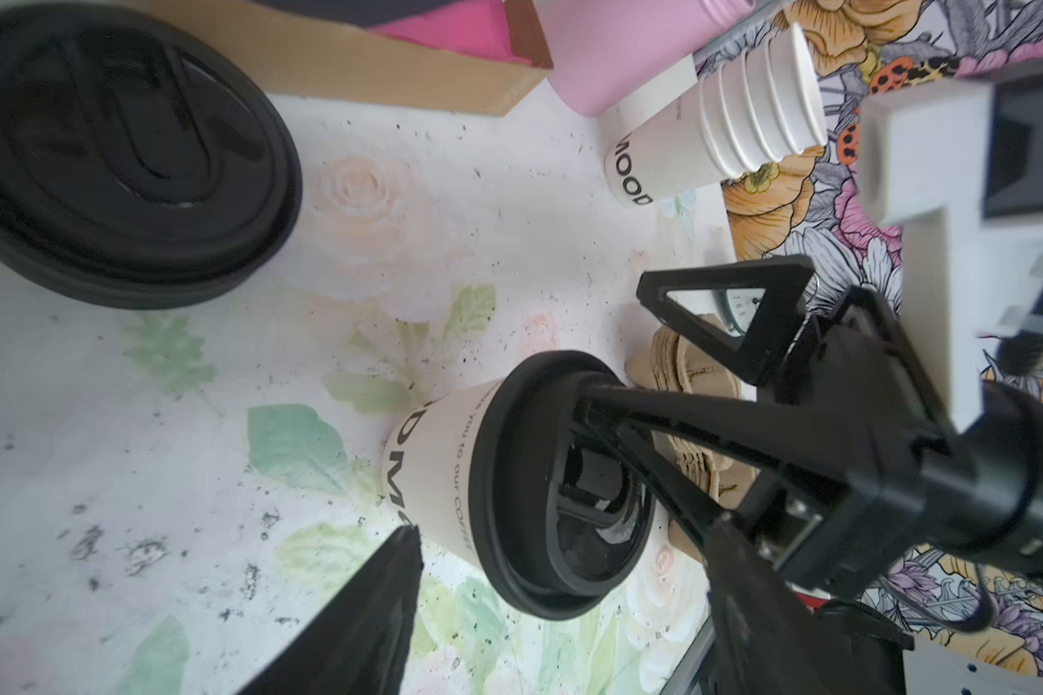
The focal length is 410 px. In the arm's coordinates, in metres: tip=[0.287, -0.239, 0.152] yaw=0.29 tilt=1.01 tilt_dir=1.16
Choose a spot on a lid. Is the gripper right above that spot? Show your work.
Lid: at (562, 533)
Going straight down, the gripper lands at: (461, 520)
Offset right in the image ≈ 0.025 m
Offset up in the image ≈ -0.006 m
Image right, in the arm's axes = (cos(yaw), sin(yaw)) = (cos(0.29), sin(0.29)) = (0.958, 0.286)
Image up, in the arm's axes = (-sin(yaw), cos(yaw)) = (-0.286, 0.958)
Move = offset right × image right + offset up × image up = 0.025 × (0.958, 0.286) + (-0.006) × (-0.286, 0.958) = (0.026, 0.001) m
New position = tip + move = (0.287, -0.239) + (0.026, 0.001) = (0.313, -0.238) m
Length of the move = √(0.026² + 0.001²) = 0.026 m
Lined up (within 0.02 m)? 0.026 ≥ 0.02, so no
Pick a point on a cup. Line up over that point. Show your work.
Cup: at (749, 117)
Going straight down, the gripper lands at: (461, 520)
Offset right in the image ≈ 0.216 m
Offset up in the image ≈ 0.239 m
Image right, in the arm's axes = (cos(yaw), sin(yaw)) = (cos(0.29), sin(0.29)) = (0.958, 0.286)
Image up, in the arm's axes = (-sin(yaw), cos(yaw)) = (-0.286, 0.958)
Move = offset right × image right + offset up × image up = 0.216 × (0.958, 0.286) + 0.239 × (-0.286, 0.958) = (0.139, 0.291) m
New position = tip + move = (0.287, -0.239) + (0.139, 0.291) = (0.426, 0.052) m
Length of the move = √(0.139² + 0.291²) = 0.322 m
Lined up before the move (within 0.02 m)? 0.322 ≥ 0.02, so no
